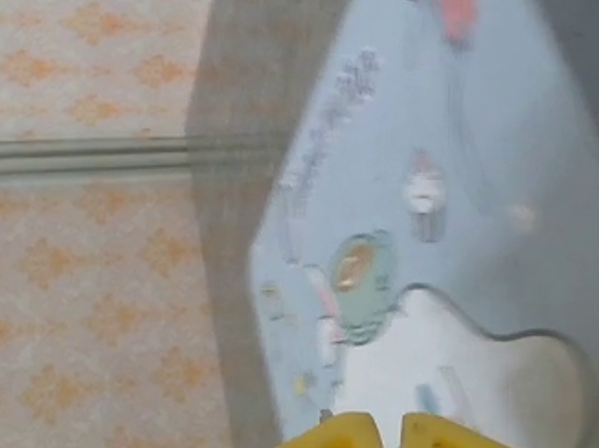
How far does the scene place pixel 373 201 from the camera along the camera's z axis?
0.149m

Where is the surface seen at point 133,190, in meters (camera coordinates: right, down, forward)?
(-0.191, -0.041, 0.870)

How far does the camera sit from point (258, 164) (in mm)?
537

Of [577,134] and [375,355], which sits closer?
[577,134]

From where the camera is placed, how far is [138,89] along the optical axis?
782 mm

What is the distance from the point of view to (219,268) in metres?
0.700

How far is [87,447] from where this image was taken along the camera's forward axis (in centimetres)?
74.5

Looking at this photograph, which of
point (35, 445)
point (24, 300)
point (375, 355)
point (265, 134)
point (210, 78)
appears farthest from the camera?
point (24, 300)

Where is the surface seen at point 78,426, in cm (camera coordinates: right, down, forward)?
(-21.4, 19.8, 75.1)

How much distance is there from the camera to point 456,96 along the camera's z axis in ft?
0.382

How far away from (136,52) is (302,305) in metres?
0.585

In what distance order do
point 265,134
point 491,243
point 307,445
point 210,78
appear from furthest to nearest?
point 210,78 > point 265,134 > point 491,243 > point 307,445

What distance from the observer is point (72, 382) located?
0.768 meters

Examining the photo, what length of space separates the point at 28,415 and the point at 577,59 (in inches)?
29.37

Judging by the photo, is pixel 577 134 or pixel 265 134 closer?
pixel 577 134

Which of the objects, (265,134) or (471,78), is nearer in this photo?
(471,78)

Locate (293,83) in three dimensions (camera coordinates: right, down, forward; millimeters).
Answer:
(-3, -87, 443)

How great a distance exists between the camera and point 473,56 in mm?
111

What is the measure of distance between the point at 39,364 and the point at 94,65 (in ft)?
1.001

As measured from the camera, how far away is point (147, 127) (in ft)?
2.793

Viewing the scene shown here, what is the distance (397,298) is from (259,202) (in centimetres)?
40.0
